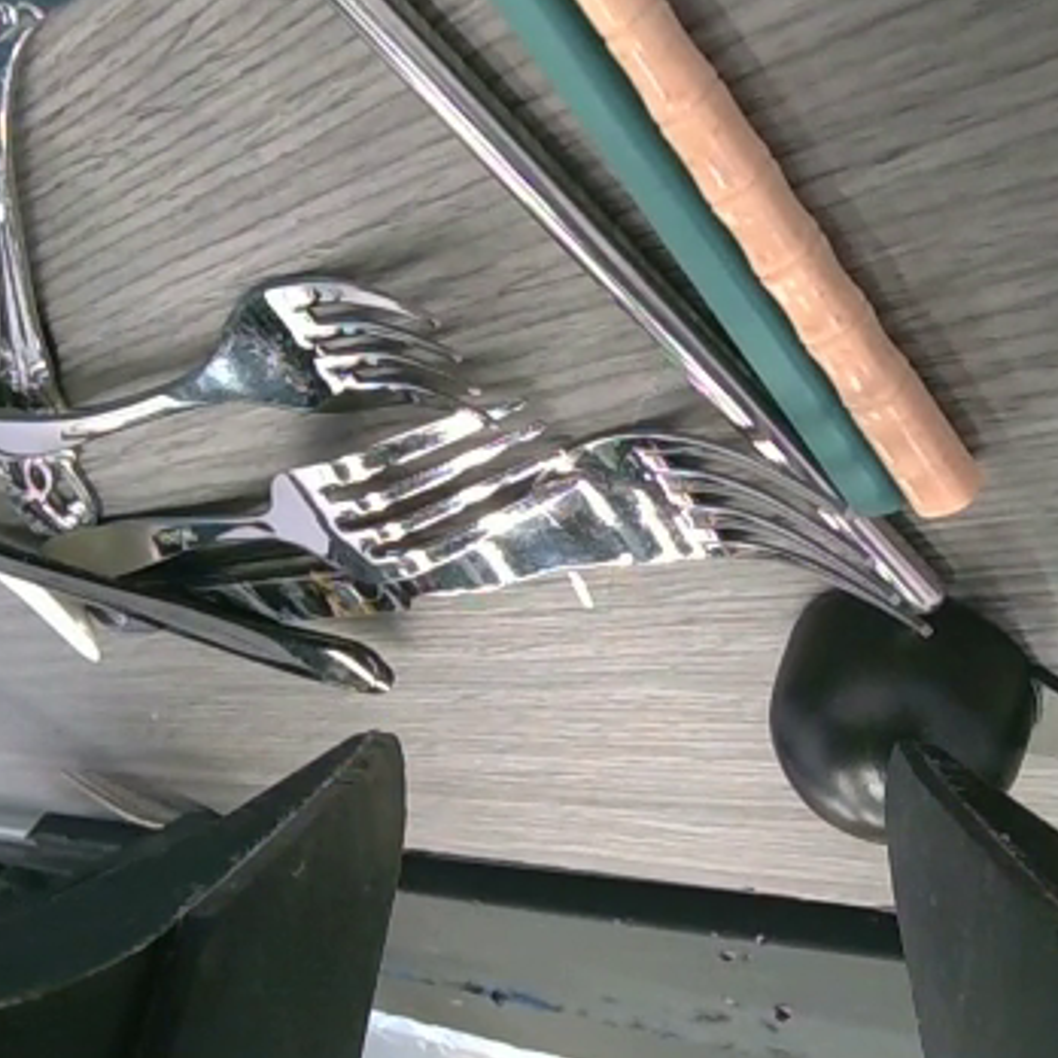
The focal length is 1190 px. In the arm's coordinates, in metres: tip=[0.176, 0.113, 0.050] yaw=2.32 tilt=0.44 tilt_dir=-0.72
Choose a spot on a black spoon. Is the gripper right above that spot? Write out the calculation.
Black spoon: at (861, 688)
Going straight down, the gripper lands at: (748, 560)
Offset right in the image ~ 0.021 m
Offset up in the image ~ -0.005 m
Image right, in the arm's axes = (cos(yaw), sin(yaw)) = (cos(2.32), sin(2.32)) = (-0.681, 0.732)
Image up, in the arm's axes = (-sin(yaw), cos(yaw)) = (-0.732, -0.681)
Move = offset right * image right + offset up * image up = 0.021 * (-0.681, 0.732) + (-0.005) * (-0.732, -0.681) = (-0.011, 0.019) m
Target = tip + move = (0.176, 0.113) + (-0.011, 0.019) = (0.165, 0.132) m
Length of the move = sqrt((-0.011)**2 + 0.019**2) = 0.022 m
Lined up (within 0.02 m)? 0.022 >= 0.02, so no
